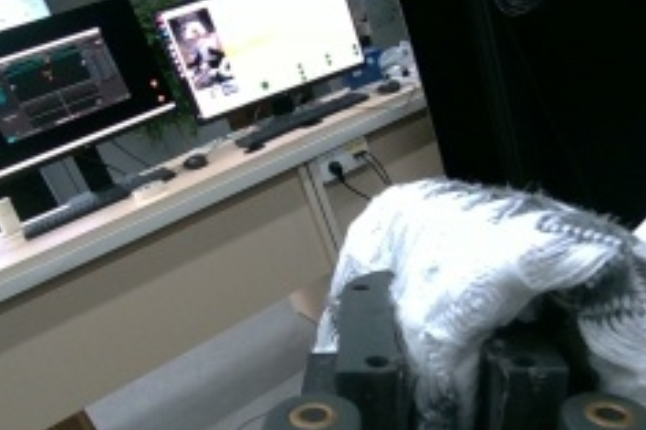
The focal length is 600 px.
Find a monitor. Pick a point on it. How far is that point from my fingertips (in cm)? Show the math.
Where the fingertips would meet: pixel (427, 320), depth ≈ 11.4 cm
Monitor: pixel (258, 39), depth ≈ 189.4 cm
Ahead = object depth - fingertip depth = 189.4 - 11.4 = 178.0 cm
Right of the fingertips ≈ -38.7 cm
Down from the fingertips ≈ -77.9 cm
Straight-line distance = √(ahead² + right² + down²) = √(178.0² + (-38.7)² + (-77.9)²) = 198.1 cm
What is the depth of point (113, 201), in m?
1.675
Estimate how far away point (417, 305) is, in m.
0.089
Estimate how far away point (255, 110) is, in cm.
201.6
